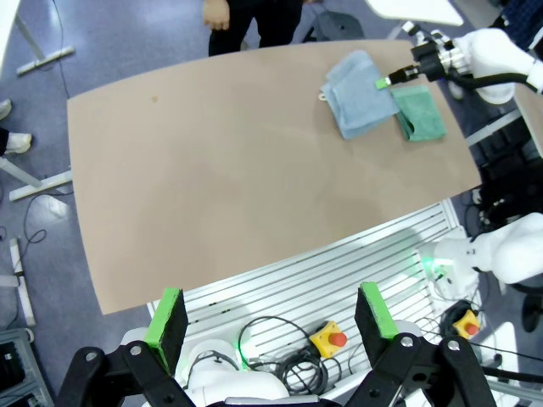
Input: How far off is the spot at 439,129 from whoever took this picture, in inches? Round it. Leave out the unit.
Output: 34
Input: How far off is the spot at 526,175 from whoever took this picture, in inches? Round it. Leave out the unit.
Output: 55
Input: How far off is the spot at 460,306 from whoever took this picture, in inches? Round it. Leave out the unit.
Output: 35
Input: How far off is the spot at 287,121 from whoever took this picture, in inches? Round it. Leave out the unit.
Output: 31
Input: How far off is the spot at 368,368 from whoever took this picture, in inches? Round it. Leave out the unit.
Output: 32
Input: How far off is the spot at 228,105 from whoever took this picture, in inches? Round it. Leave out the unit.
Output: 31
